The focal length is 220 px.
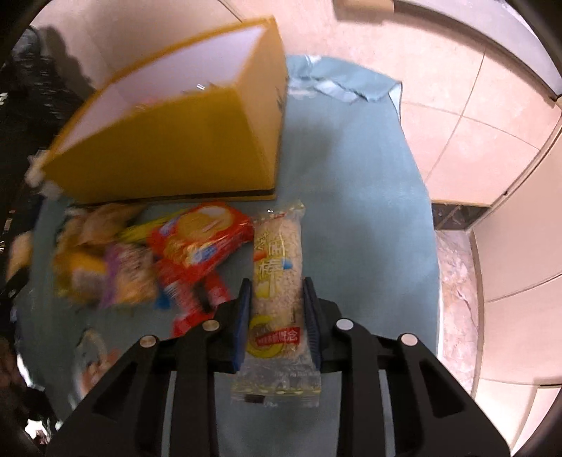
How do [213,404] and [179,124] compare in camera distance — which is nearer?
[213,404]

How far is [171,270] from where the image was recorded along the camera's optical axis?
15.5cm

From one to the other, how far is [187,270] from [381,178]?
189 millimetres

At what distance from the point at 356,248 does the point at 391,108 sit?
0.717 ft

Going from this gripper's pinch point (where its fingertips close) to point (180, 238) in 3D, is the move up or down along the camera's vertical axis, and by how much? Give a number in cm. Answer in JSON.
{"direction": "up", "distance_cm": 3.0}

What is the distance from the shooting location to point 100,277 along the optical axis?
0.15m

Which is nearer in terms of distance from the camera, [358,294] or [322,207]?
[358,294]

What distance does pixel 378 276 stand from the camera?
155 millimetres

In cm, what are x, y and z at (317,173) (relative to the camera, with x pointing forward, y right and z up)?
(20.5, 3.8, 5.6)

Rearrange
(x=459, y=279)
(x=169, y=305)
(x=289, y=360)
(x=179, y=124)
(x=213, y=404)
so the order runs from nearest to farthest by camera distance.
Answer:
(x=213, y=404) < (x=289, y=360) < (x=179, y=124) < (x=169, y=305) < (x=459, y=279)

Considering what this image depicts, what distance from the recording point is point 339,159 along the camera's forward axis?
0.21 meters

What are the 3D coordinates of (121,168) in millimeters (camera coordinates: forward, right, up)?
(154, -144, 56)

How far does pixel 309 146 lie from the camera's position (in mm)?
222

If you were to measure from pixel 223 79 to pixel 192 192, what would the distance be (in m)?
0.22

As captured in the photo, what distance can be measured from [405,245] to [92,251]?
295 millimetres

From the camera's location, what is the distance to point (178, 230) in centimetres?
15.4

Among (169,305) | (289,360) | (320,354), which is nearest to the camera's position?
(320,354)

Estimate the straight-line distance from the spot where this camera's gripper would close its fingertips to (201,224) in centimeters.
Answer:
7.9

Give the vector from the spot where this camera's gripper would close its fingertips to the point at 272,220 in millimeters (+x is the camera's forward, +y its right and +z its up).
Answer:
(2, -5, 43)

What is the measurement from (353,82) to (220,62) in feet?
0.66

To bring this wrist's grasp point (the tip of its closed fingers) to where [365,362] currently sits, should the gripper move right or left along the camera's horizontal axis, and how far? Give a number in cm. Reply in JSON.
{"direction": "right", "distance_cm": 2.7}

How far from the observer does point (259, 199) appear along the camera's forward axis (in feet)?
0.65

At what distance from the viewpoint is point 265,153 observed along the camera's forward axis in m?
0.15

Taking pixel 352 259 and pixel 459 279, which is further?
pixel 459 279

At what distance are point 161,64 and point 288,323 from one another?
1.298ft

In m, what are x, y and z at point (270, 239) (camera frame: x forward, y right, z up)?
(0.122, -0.004, -0.005)

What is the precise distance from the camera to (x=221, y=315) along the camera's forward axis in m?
0.09
